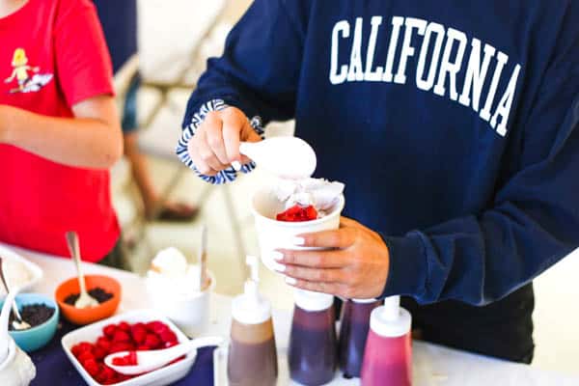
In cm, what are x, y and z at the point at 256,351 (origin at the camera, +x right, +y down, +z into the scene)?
(-5, 22, 94)

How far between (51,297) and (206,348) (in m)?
0.31

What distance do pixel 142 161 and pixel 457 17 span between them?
207 cm

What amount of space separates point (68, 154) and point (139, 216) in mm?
1619

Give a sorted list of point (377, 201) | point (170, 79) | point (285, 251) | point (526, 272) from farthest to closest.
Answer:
point (170, 79)
point (377, 201)
point (526, 272)
point (285, 251)

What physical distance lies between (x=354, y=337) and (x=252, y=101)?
44 centimetres

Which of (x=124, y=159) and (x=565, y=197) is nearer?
(x=565, y=197)

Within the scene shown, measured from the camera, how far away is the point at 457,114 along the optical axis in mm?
1037

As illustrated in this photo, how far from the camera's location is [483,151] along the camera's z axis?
40.3 inches

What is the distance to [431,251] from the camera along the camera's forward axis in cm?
88

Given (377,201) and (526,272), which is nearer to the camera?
(526,272)

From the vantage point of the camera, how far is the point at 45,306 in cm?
111

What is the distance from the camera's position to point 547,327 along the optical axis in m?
2.35

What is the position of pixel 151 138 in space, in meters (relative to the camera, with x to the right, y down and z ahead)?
(-0.50, -0.20, 2.47)

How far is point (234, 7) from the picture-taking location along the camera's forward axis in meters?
3.51

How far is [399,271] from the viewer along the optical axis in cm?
86

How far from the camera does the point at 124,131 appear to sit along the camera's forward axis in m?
2.66

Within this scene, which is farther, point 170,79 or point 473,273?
point 170,79

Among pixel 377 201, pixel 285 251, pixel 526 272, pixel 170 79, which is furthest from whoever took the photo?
pixel 170 79

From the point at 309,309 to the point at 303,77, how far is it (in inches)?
15.5

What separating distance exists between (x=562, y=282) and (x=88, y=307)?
6.58ft

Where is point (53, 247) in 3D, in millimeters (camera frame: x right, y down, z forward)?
(-472, 109, 1359)

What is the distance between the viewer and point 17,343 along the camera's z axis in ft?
3.40
